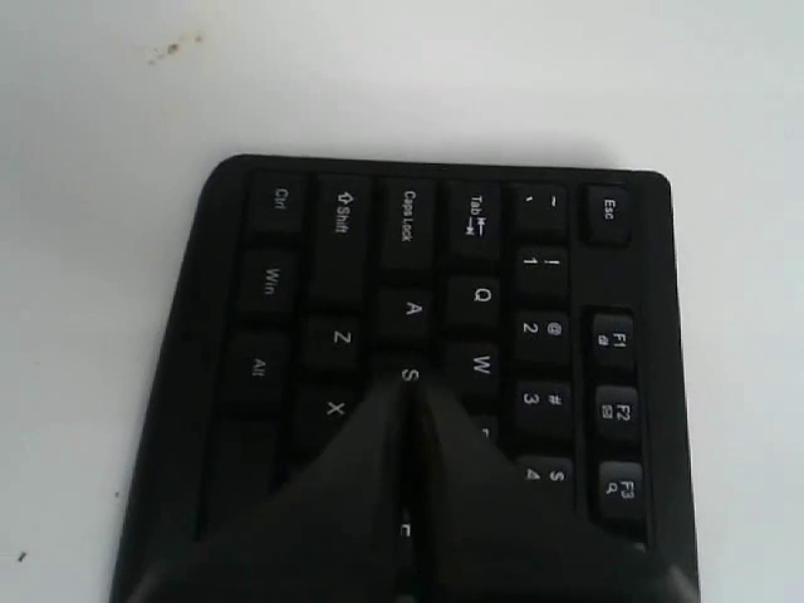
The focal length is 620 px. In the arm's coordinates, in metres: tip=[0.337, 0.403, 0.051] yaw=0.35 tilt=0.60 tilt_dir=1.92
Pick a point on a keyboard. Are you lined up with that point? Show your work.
Keyboard: at (520, 283)
Where the gripper would land if lowered straight down: (401, 443)
Offset right in the picture ≈ 0.031 m
Offset up in the picture ≈ 0.044 m
Picture right, in the arm's axes = (cos(yaw), sin(yaw)) = (cos(0.35), sin(0.35)) = (0.939, 0.343)
Picture up, in the arm's axes = (-sin(yaw), cos(yaw)) = (-0.343, 0.939)
Move = offset right × picture right + offset up × picture up = 0.031 × (0.939, 0.343) + 0.044 × (-0.343, 0.939) = (0.014, 0.052) m
Goal = tip + move = (0.337, 0.403) + (0.014, 0.052) = (0.351, 0.455) m
Distance to move = √(0.014² + 0.052²) = 0.054 m
Lined up (within 0.02 m)? 0.054 ≥ 0.02, so no
